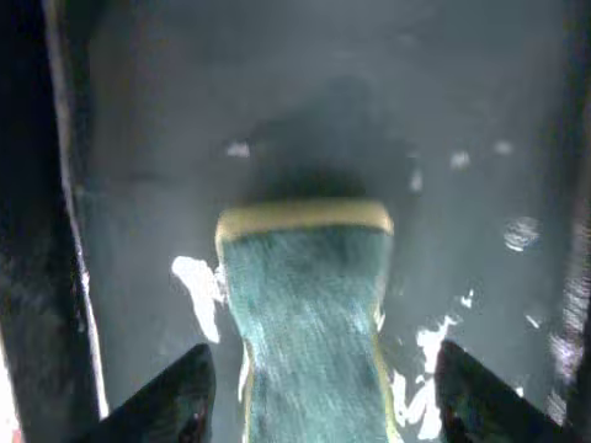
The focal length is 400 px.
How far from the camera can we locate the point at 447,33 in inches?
4.81

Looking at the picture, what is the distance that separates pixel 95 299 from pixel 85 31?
0.090 metres

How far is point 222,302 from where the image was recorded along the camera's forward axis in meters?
0.147

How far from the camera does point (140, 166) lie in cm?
13.8

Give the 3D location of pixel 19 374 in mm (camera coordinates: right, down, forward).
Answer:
(-80, 44, 121)

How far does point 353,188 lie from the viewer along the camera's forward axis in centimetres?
13.6

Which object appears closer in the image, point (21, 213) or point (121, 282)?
point (21, 213)

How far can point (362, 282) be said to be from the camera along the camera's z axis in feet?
0.392

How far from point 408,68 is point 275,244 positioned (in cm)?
7.0

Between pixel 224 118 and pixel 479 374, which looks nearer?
pixel 479 374

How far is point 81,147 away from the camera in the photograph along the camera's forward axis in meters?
0.137

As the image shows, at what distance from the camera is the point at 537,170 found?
130mm

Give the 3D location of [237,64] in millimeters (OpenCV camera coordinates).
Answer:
(-18, -50, 129)

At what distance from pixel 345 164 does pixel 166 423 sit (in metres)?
0.092

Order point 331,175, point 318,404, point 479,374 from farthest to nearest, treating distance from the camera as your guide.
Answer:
point 331,175 → point 318,404 → point 479,374

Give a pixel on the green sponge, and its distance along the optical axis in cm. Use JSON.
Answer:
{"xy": [308, 320], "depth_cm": 11.7}

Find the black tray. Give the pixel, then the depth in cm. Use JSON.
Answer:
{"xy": [303, 99], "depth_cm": 13.1}

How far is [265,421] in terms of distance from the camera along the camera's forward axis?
115mm
